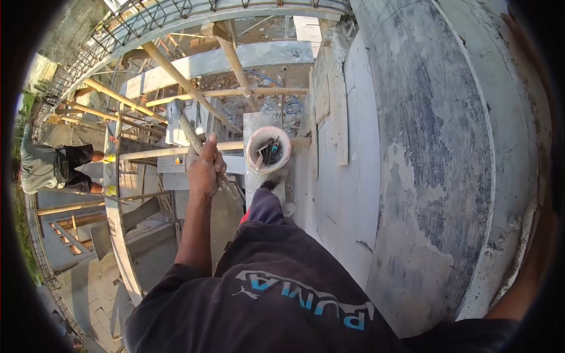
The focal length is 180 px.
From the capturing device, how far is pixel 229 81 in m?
3.12

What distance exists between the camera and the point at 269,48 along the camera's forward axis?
1.39 m

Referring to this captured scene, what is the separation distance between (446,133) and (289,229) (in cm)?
41.6

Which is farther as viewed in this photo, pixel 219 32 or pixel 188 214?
pixel 219 32

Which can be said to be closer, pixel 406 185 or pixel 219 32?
pixel 406 185

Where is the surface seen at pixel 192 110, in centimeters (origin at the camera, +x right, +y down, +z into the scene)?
(-108.2, -70.0, 180.0)

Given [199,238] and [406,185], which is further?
[199,238]

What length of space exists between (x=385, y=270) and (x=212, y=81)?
3.76m

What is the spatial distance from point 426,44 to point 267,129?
1.06 meters

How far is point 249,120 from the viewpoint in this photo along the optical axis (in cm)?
131.1

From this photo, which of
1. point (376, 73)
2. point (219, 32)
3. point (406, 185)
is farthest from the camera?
point (219, 32)

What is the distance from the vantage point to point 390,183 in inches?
11.07

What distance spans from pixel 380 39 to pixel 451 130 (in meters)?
0.25

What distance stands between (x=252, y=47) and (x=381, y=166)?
1635 millimetres

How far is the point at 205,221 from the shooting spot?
0.34 meters

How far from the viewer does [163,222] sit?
254.6 centimetres

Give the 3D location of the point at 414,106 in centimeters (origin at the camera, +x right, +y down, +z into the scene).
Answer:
(18.6, -9.4, 20.3)

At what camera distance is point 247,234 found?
0.45 metres

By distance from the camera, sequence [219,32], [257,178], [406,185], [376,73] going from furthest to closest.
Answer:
[257,178]
[219,32]
[376,73]
[406,185]

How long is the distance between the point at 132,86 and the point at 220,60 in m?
1.15

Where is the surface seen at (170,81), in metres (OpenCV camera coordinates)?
(-1.242, -0.958, 1.452)

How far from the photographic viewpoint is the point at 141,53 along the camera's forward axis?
2.008 ft

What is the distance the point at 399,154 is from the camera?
0.841 feet
